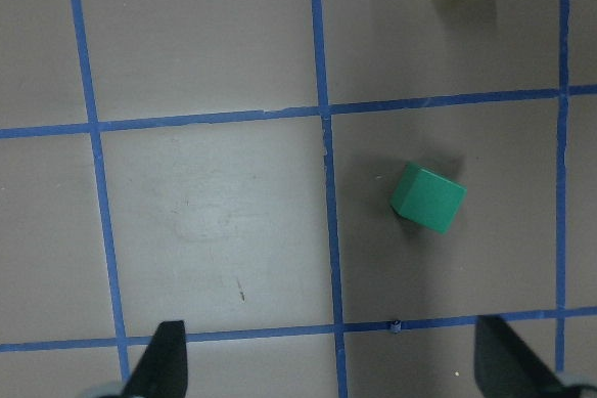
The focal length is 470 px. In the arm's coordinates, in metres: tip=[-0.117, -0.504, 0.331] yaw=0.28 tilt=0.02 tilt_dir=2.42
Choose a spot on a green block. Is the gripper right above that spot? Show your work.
Green block: at (426, 197)
Spot straight below the gripper: (307, 181)
Gap right in the picture ≈ 0.110 m
Gap up in the picture ≈ -0.011 m
Picture right, in the arm's axes = (cos(yaw), sin(yaw)) = (cos(0.28), sin(0.28)) = (0.961, 0.276)
Picture up, in the arm's axes = (-sin(yaw), cos(yaw)) = (-0.276, 0.961)
Move = gap right × picture right + gap up × picture up = 0.110 × (0.961, 0.276) + (-0.011) × (-0.276, 0.961) = (0.109, 0.020) m
Goal = tip + move = (-0.117, -0.504) + (0.109, 0.020) = (-0.008, -0.484) m
Length of the move = √(0.109² + 0.020²) = 0.111 m
Lined up (within 0.02 m)? 0.111 ≥ 0.02, so no
